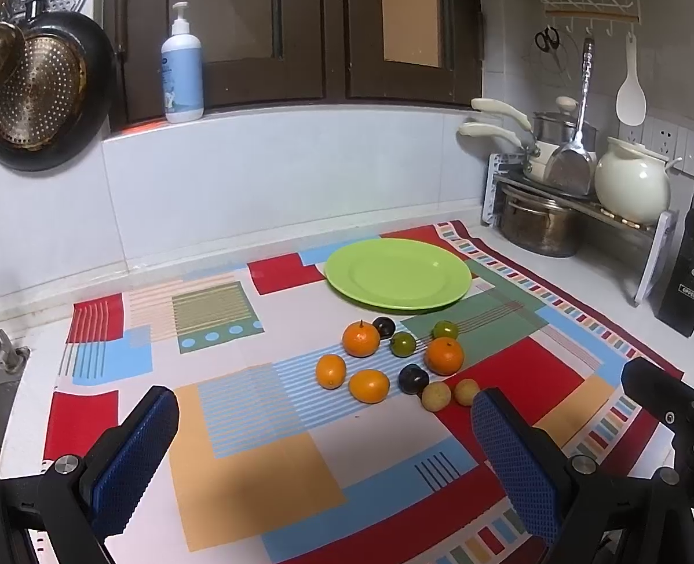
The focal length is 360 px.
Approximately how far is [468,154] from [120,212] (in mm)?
658

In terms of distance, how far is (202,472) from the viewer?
0.246m

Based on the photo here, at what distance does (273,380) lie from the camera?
350 millimetres

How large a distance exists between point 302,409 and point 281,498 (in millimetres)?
96

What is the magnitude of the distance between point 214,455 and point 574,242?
71.2 centimetres

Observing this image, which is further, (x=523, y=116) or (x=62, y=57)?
(x=523, y=116)

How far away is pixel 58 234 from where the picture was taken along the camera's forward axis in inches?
15.45

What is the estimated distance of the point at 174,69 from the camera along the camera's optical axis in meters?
0.383

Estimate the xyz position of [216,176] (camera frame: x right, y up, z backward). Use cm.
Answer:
(-19.0, 15.5, -48.2)

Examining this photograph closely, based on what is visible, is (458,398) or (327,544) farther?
(458,398)

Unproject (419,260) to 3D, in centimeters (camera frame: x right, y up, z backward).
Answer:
(11.9, 3.5, -57.7)

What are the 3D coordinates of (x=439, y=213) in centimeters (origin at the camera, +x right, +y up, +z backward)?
(18.7, 13.7, -69.5)

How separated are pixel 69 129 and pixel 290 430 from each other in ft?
1.454

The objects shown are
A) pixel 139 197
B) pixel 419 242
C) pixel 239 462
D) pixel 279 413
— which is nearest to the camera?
pixel 239 462

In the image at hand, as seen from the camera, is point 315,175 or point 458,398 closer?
point 458,398

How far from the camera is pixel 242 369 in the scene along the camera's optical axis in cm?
36.2

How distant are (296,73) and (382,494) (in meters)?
0.599

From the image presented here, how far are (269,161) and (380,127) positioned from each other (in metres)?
0.203

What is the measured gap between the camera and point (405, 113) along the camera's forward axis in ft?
1.892

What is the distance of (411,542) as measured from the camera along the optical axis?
0.202 m

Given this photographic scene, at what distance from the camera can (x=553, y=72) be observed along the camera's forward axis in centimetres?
57.5

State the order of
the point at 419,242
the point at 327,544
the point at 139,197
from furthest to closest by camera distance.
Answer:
the point at 419,242 → the point at 139,197 → the point at 327,544

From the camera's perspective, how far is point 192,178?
1.525 feet
